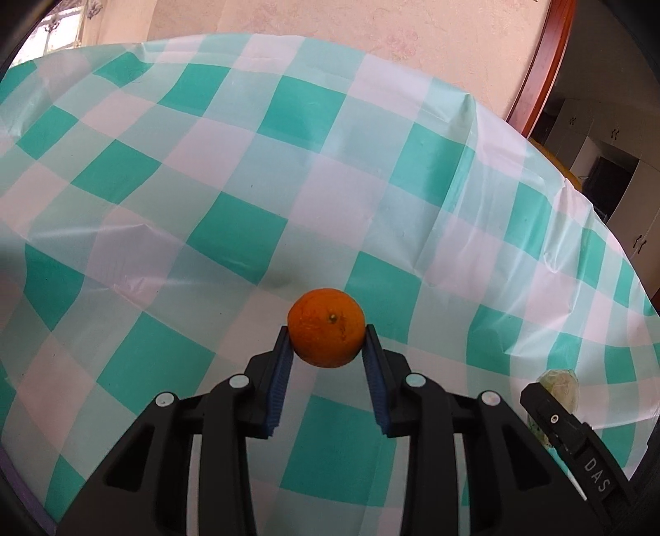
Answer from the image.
lens-to-pixel 446,309 distance - 0.188m.
lens-to-pixel 142,236 distance - 0.124m.
lens-to-pixel 310,341 distance - 0.103m.
lens-to-pixel 153,185 distance - 0.142m.
lens-to-pixel 380,177 distance - 0.179m.
lens-to-pixel 509,283 distance - 0.183m.
